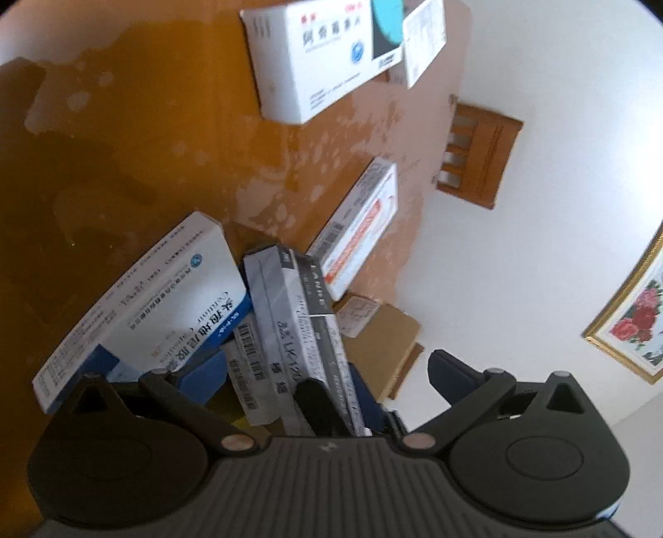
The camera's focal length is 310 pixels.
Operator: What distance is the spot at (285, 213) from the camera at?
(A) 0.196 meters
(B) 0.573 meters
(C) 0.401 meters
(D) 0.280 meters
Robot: A
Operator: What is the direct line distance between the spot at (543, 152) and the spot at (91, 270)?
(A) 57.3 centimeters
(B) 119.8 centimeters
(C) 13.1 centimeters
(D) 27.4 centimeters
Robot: B
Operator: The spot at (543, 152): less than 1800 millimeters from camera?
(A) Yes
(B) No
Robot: A
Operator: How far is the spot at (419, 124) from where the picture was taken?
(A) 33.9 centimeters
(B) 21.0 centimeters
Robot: A
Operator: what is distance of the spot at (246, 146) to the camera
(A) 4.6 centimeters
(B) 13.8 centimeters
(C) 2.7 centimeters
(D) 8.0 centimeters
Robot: B
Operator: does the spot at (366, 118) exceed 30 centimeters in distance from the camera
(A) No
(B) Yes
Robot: A
